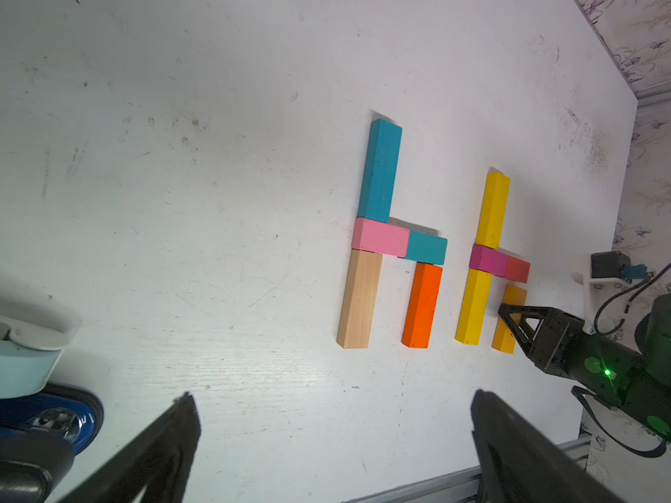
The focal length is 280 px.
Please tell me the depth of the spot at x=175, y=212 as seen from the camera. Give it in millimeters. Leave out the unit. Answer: 203
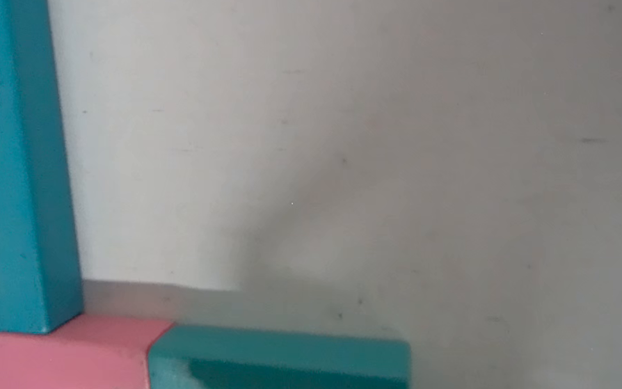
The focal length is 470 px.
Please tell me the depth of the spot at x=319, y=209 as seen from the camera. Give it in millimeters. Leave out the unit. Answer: 109
